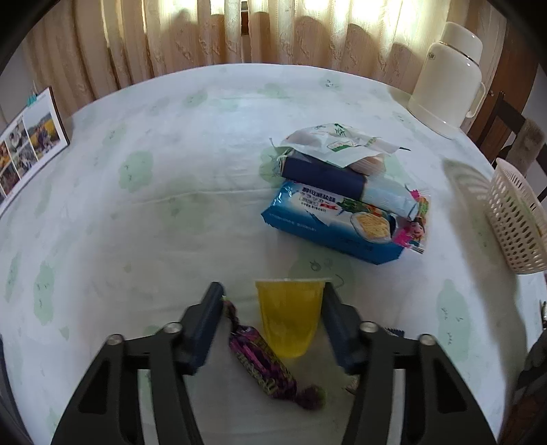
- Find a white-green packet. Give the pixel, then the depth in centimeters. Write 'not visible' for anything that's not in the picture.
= (337, 144), 14.0 centimeters
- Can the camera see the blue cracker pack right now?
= Yes.
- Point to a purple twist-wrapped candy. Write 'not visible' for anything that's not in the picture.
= (265, 368)
